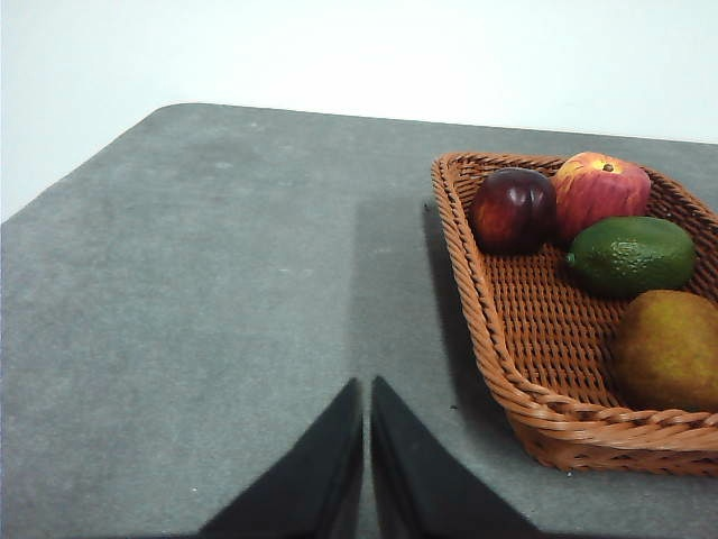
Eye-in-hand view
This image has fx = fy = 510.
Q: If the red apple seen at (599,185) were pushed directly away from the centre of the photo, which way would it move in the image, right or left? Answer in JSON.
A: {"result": "right"}
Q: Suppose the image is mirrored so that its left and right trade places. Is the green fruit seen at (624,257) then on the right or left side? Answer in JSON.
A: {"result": "left"}
